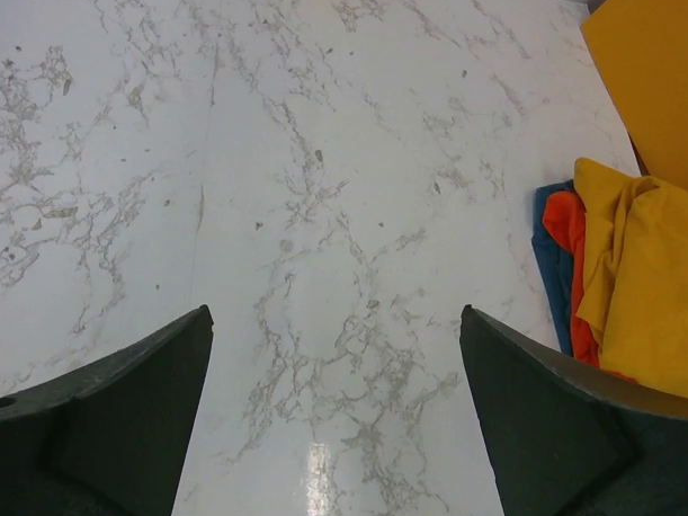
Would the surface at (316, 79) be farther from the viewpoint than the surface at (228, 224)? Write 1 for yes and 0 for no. 1
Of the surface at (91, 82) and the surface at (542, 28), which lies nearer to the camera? surface at (91, 82)
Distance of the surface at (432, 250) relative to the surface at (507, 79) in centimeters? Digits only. 27.3
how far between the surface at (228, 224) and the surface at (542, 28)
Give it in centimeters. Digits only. 52.0
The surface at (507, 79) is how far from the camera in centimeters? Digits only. 55.3
